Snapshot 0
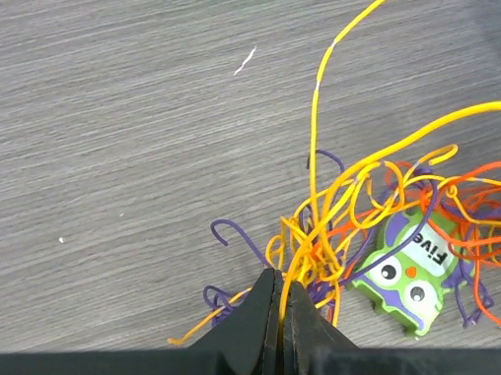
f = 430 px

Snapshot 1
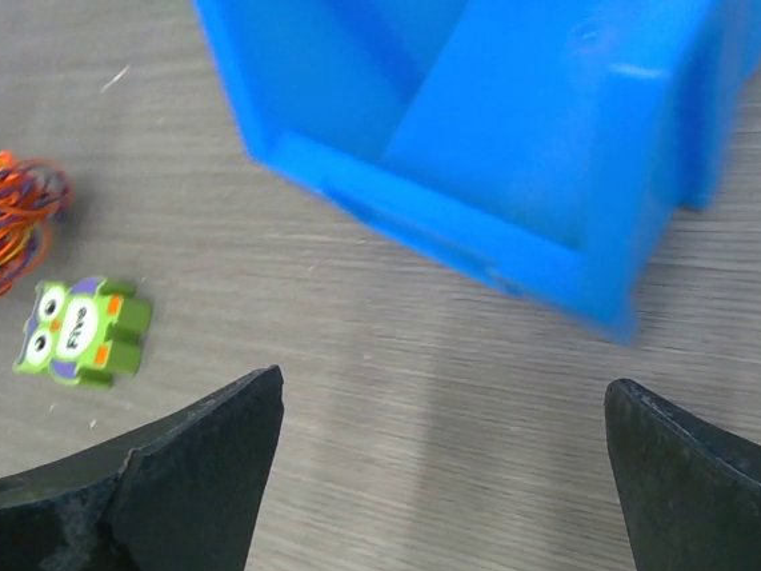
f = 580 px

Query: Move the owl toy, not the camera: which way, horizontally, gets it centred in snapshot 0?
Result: left
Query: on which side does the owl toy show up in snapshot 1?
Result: left
